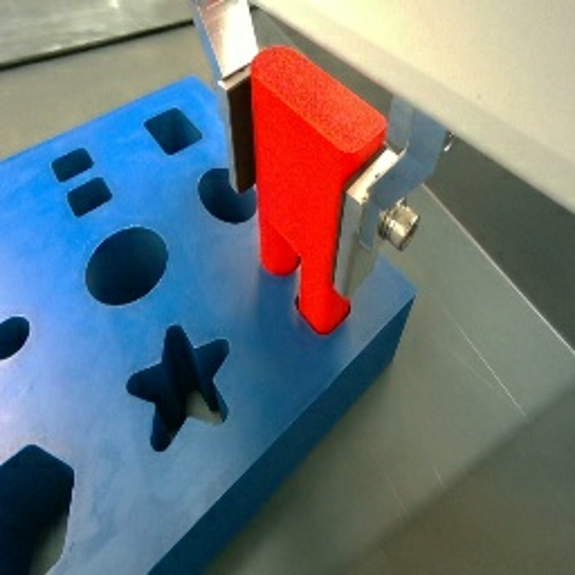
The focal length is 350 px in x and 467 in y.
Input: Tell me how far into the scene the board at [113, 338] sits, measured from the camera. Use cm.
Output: 16
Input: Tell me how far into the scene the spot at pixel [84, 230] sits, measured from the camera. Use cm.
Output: 20
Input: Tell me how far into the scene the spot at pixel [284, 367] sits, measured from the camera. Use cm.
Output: 16
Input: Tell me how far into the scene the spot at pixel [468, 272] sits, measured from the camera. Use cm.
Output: 25
